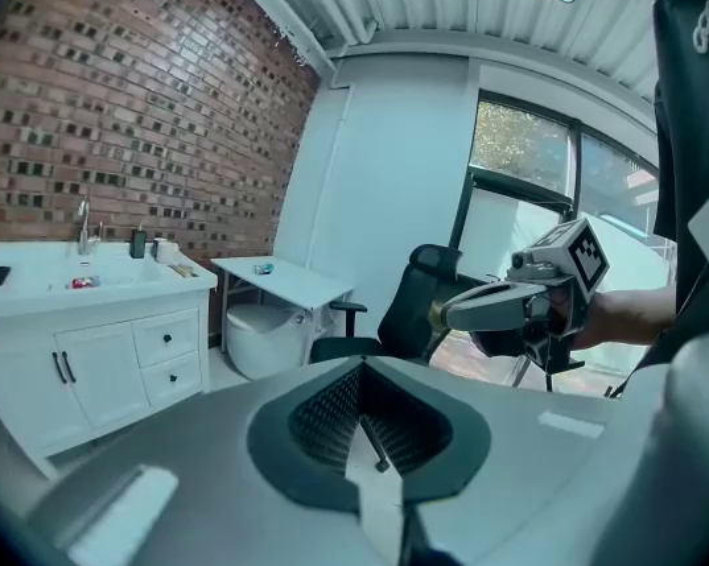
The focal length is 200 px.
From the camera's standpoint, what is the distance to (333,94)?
1.296 m

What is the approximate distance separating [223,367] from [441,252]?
1627 mm

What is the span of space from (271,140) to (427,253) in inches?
54.54

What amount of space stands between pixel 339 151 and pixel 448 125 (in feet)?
2.739

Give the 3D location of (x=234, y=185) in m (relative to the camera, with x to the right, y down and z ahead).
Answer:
(-0.818, -0.640, 1.139)

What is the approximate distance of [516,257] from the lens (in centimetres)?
19.8

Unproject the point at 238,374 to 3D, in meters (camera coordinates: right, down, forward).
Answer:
(-0.814, 0.653, 1.260)

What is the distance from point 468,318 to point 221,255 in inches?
60.28

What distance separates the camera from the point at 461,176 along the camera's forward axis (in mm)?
1109

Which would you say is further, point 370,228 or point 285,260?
point 285,260

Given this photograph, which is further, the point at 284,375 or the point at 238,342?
the point at 238,342

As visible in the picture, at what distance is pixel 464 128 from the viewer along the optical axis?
40.50 inches

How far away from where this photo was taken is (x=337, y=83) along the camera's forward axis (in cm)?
126.2

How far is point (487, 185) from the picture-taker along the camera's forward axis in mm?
1248

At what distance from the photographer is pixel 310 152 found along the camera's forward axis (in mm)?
1449

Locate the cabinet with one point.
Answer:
(79, 371)

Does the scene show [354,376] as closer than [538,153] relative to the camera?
Yes

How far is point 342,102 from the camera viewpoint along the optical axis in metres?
1.284
